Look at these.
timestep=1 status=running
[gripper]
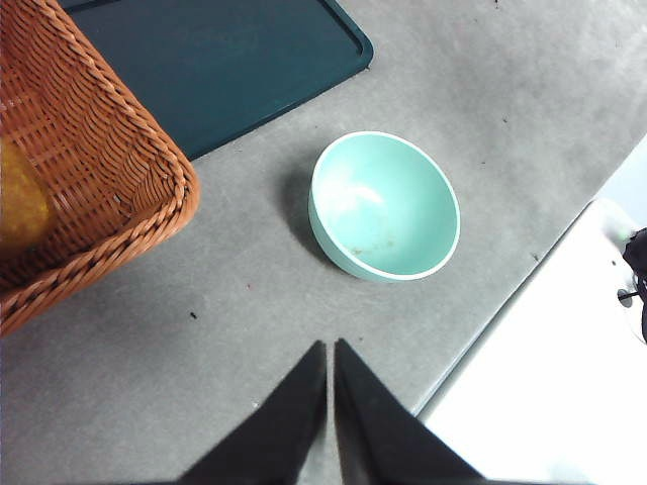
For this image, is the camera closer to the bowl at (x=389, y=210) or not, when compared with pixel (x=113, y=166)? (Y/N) N
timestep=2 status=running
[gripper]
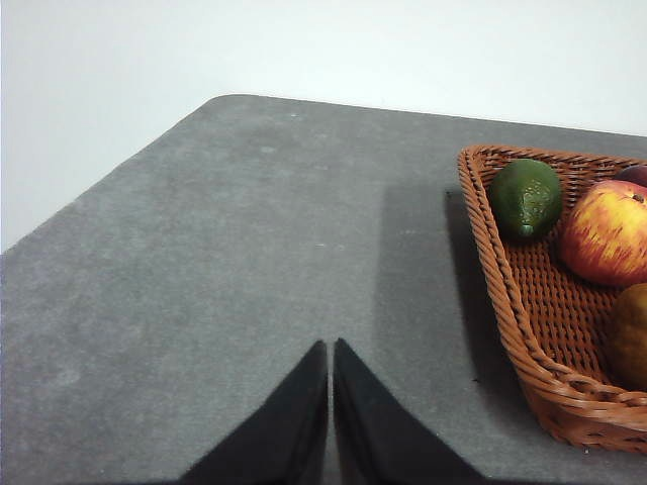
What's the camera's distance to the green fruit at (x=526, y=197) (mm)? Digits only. 355
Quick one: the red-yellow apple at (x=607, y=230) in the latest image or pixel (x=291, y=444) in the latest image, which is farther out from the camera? red-yellow apple at (x=607, y=230) in the latest image
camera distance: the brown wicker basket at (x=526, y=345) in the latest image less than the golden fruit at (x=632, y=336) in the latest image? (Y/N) Y
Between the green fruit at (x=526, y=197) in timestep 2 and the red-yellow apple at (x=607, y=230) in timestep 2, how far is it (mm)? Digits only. 66
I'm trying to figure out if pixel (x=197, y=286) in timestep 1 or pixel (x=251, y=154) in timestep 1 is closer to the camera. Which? pixel (x=197, y=286) in timestep 1
